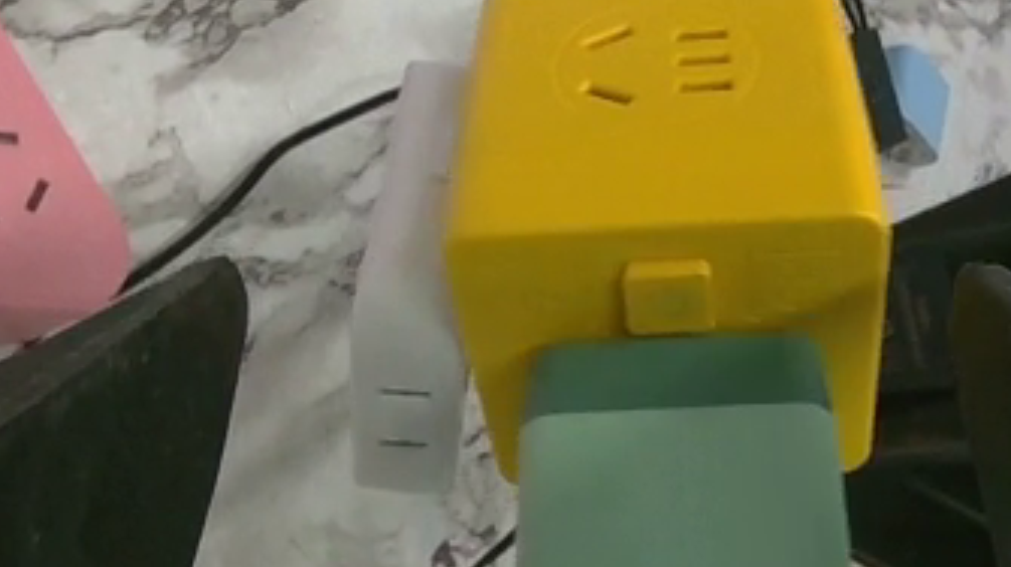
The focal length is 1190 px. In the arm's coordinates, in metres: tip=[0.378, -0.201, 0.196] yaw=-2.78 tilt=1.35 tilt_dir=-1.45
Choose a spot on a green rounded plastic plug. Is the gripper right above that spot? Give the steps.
Green rounded plastic plug: pixel (686, 565)
Spot straight below the gripper: (528, 306)
Error right in the picture ≈ 0.010 m
Error up in the picture ≈ -0.033 m
Picture right, in the arm's axes = (cos(yaw), sin(yaw)) = (cos(-2.78), sin(-2.78)) = (-0.935, -0.354)
Picture up, in the arm's axes = (-sin(yaw), cos(yaw)) = (0.354, -0.935)
Move = error right × picture right + error up × picture up = 0.010 × (-0.935, -0.354) + (-0.033) × (0.354, -0.935) = (-0.021, 0.027) m
Goal = tip + move = (0.378, -0.201) + (-0.021, 0.027) = (0.357, -0.174) m
Distance to move = √((-0.021)² + 0.027²) = 0.034 m
Lined up (within 0.02 m)? 0.034 ≥ 0.02, so no
